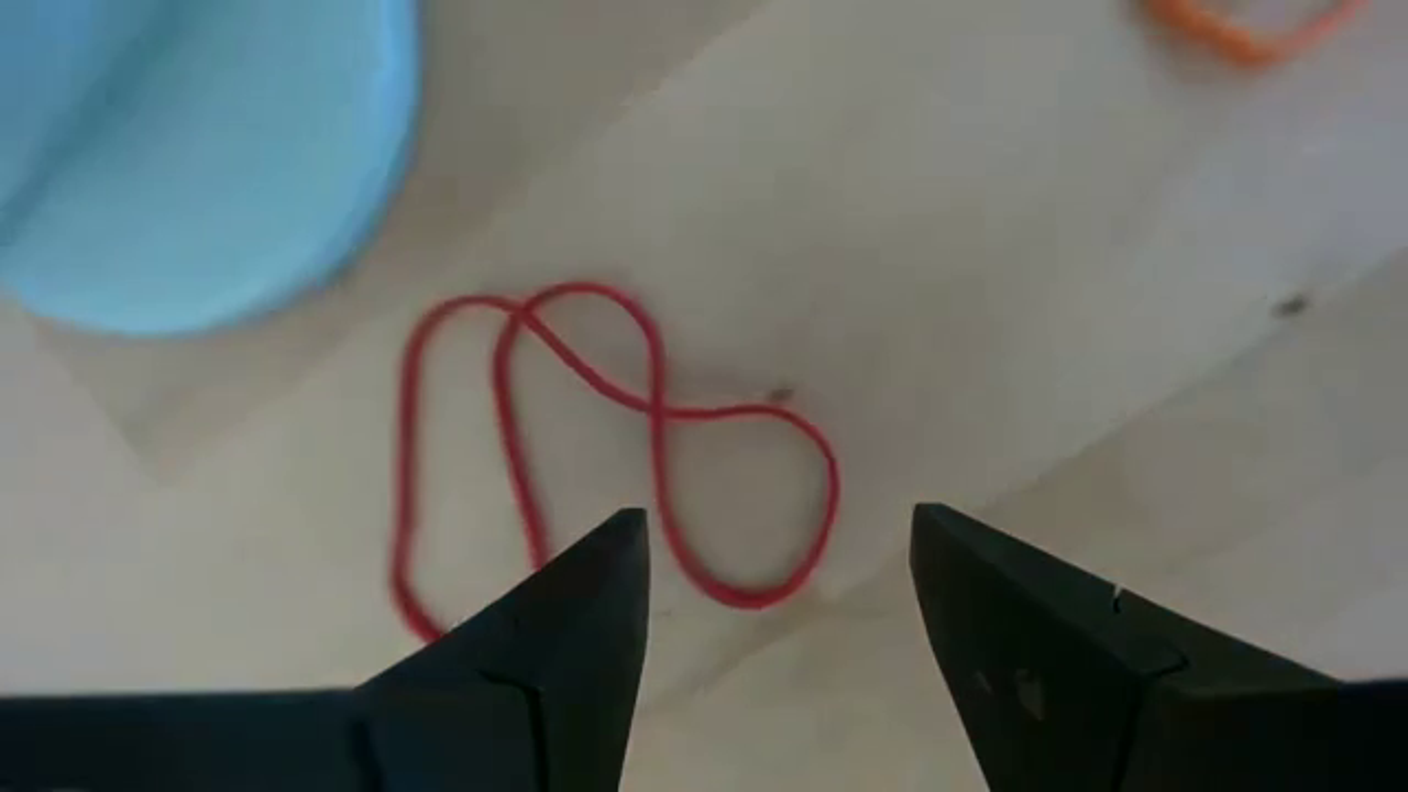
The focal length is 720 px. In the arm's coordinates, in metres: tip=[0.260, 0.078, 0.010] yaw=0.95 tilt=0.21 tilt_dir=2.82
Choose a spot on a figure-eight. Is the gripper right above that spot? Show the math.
Figure-eight: pixel (658, 412)
Where the gripper would land: (772, 485)
Offset right in the picture ≈ -0.021 m
Offset up in the picture ≈ 0.013 m
Picture right, in the arm's axes = (cos(yaw), sin(yaw)) = (cos(0.95), sin(0.95)) = (0.582, 0.813)
Picture up, in the arm's axes = (-sin(yaw), cos(yaw)) = (-0.813, 0.582)
Move = offset right · picture right + offset up · picture up = -0.021 · (0.582, 0.813) + 0.013 · (-0.813, 0.582) = (-0.023, -0.010) m
New position = tip + move = (0.260, 0.078) + (-0.023, -0.010) = (0.237, 0.068) m
Distance to move = √((-0.023)² + (-0.010)²) = 0.025 m
Lined up (within 0.02 m)? 0.025 ≥ 0.02, so no
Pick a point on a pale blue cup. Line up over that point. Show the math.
Pale blue cup: pixel (199, 144)
Where the gripper would land: (772, 485)
Offset right in the picture ≈ -0.099 m
Offset up in the picture ≈ 0.062 m
Picture right, in the arm's axes = (cos(yaw), sin(yaw)) = (cos(0.95), sin(0.95)) = (0.582, 0.813)
Picture up, in the arm's axes = (-sin(yaw), cos(yaw)) = (-0.813, 0.582)
Move = offset right · picture right + offset up · picture up = -0.099 · (0.582, 0.813) + 0.062 · (-0.813, 0.582) = (-0.108, -0.044) m
New position = tip + move = (0.260, 0.078) + (-0.108, -0.044) = (0.152, 0.034) m
Distance to move = √((-0.108)² + (-0.044)²) = 0.117 m
Lined up before the move (within 0.02 m)? 0.117 ≥ 0.02, so no
